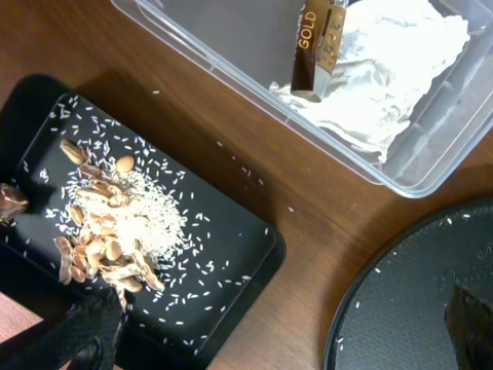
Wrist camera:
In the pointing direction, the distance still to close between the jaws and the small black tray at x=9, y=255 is 19.1 centimetres.
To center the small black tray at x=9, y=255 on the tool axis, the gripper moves 27.5 centimetres to the left and 13.4 centimetres down.
